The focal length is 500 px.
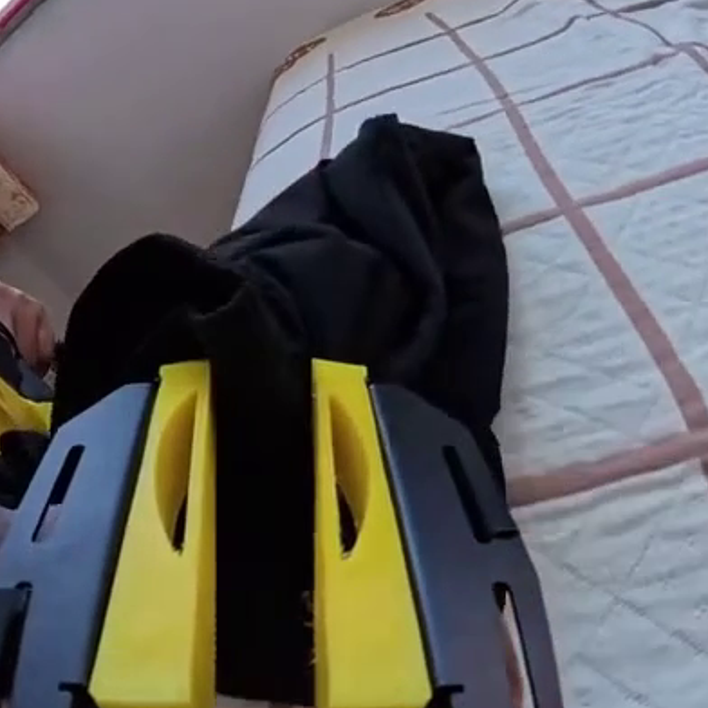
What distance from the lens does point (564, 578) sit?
18.3cm

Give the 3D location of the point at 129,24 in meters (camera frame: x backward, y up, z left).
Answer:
(-1.134, 0.916, 0.561)

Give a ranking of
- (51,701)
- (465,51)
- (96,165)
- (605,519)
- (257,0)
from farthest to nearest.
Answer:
(96,165)
(257,0)
(465,51)
(605,519)
(51,701)

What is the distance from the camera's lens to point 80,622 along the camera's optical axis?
2.27 inches

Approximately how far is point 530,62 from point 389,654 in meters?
0.64

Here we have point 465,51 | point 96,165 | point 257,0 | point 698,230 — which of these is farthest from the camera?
point 96,165

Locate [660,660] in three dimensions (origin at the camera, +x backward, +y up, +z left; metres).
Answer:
(-0.146, -0.105, -0.118)

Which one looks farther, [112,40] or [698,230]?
[112,40]

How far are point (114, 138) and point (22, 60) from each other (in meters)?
0.38

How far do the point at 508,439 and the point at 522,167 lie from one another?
25.5 cm

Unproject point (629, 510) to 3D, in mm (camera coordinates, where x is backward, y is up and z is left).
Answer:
(-190, -61, -118)

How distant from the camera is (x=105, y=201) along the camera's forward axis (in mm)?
1561

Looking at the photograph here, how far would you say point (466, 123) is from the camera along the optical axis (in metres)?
0.48

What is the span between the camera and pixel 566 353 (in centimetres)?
25.6

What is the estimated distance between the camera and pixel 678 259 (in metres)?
0.27

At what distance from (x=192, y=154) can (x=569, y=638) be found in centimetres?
159.0

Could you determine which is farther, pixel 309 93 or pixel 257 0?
pixel 257 0

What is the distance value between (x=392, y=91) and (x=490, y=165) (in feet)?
0.97

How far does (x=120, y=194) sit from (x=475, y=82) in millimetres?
1374

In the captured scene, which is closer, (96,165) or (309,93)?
(309,93)

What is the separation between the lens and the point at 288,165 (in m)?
0.62

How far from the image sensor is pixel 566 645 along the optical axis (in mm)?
165

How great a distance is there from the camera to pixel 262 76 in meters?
1.27
